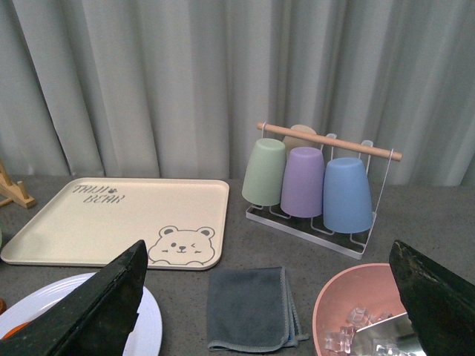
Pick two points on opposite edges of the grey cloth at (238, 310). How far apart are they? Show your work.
Physical span ≈ 12.3 cm
Edge pixels: (207, 312), (294, 309)
Span in pixels = sqrt((294 - 207)^2 + (312 - 309)^2) = 87 px
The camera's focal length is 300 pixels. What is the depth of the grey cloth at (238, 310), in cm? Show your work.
Distance from the camera = focal length * physical span / span in pixels = 300 * 12.3 / 87 = 42.4 cm
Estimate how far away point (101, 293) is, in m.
0.07
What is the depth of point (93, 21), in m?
0.55
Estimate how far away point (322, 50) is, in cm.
59.7
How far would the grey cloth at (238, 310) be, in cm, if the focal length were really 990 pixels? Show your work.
Distance from the camera = focal length * physical span / span in pixels = 990 * 12.3 / 87 = 140.0 cm
